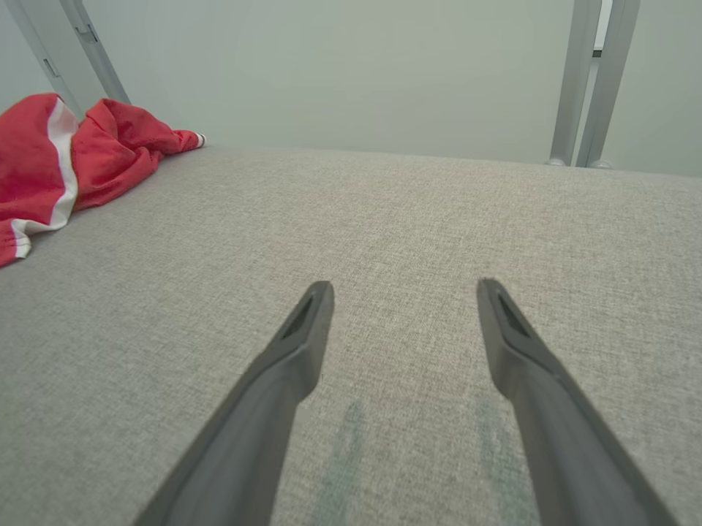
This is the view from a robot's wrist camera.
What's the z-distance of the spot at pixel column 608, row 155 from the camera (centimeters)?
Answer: 52.1 centimeters.
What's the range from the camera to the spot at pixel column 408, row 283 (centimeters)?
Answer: 18.3 centimeters.
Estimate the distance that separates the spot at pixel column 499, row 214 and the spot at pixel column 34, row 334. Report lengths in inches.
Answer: 10.9 inches.
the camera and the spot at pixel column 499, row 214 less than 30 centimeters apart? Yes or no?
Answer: Yes.
